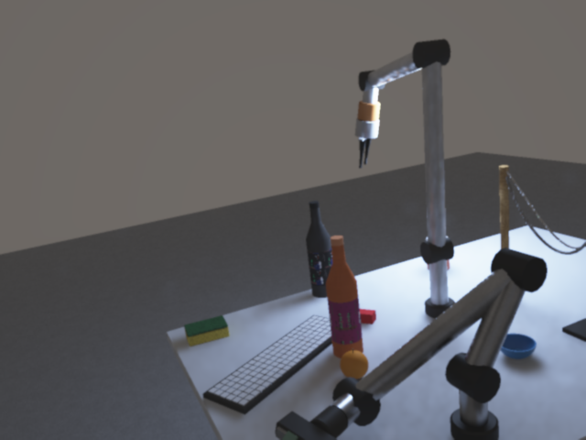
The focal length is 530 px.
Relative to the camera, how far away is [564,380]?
1111 millimetres

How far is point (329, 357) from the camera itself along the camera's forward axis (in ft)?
4.319

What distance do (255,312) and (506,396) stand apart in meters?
0.774

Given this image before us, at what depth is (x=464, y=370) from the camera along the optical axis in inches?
36.84

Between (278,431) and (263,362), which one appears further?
(263,362)

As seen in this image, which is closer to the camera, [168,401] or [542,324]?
[542,324]

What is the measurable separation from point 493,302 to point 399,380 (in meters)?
0.222

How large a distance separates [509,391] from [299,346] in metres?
0.502

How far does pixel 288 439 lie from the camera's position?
0.873 meters

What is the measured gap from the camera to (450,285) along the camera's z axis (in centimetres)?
163.9

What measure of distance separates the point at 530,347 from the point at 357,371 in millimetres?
408

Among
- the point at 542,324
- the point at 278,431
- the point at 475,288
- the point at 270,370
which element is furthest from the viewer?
the point at 542,324

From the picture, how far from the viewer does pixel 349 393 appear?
0.997 meters

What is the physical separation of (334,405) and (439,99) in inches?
29.98

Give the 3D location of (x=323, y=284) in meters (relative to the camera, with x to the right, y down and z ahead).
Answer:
(0.095, 0.201, 1.651)

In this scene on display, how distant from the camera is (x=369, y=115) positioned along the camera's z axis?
1.719 meters

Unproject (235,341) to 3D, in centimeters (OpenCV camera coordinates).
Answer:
(-15.7, 33.3, 145.4)

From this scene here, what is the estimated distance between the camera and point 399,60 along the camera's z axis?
141.7 cm

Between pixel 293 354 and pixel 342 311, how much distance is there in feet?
0.570

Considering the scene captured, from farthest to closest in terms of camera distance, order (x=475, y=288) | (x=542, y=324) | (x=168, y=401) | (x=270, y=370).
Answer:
(x=168, y=401) → (x=542, y=324) → (x=270, y=370) → (x=475, y=288)

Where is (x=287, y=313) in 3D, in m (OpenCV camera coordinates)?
(-0.015, 0.280, 1.582)

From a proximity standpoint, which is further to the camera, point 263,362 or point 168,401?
point 168,401

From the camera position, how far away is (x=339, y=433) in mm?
925
